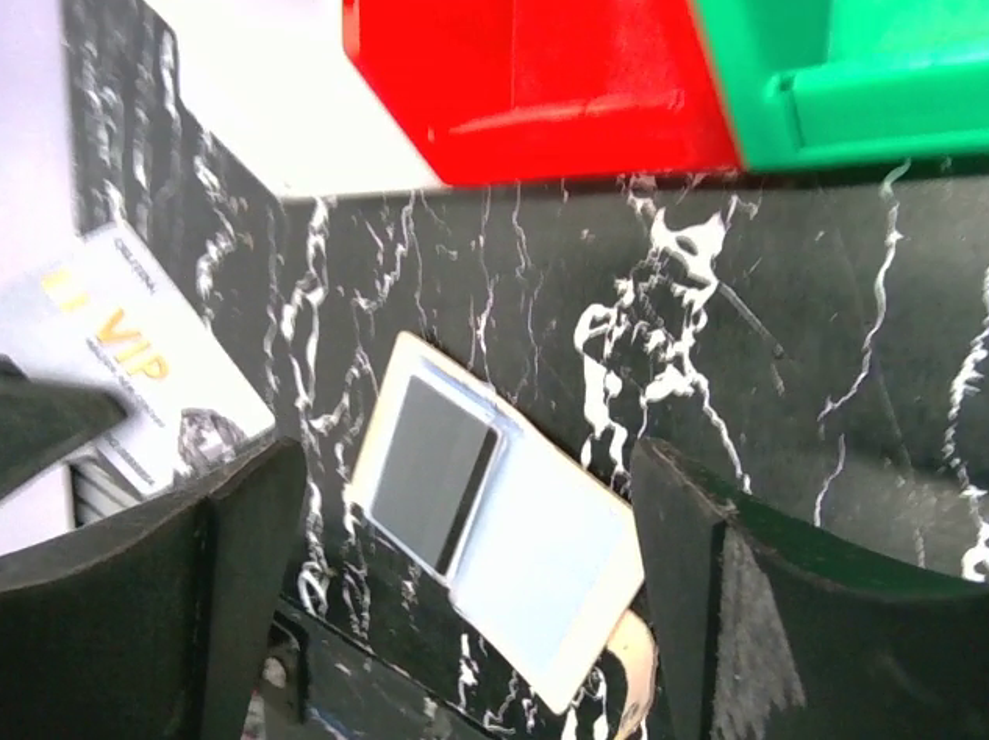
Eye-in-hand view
How far apart are the jaw tips and the silvery credit card at column 94, row 325?
Options: 138 millimeters | 86 millimeters
Answer:
138 millimeters
